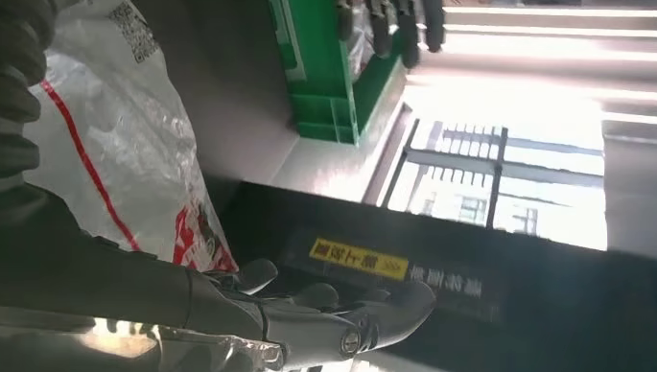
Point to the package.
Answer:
[123,137]

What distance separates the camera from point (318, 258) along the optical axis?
38.4cm

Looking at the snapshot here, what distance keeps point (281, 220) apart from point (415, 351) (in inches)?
7.01

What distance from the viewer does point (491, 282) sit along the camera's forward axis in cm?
34.3

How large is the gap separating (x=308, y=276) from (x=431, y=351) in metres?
0.121

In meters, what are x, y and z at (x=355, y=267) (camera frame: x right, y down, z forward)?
(0.024, 0.073, 0.373)

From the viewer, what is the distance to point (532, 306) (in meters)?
0.324

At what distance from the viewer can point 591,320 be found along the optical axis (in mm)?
310

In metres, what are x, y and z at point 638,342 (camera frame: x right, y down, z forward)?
(0.222, 0.112, 0.295)

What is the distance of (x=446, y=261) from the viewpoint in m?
0.362

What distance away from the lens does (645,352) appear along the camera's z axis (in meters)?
0.290

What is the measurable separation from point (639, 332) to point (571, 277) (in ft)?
0.182

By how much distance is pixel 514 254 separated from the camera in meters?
0.355

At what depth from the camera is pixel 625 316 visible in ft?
1.008
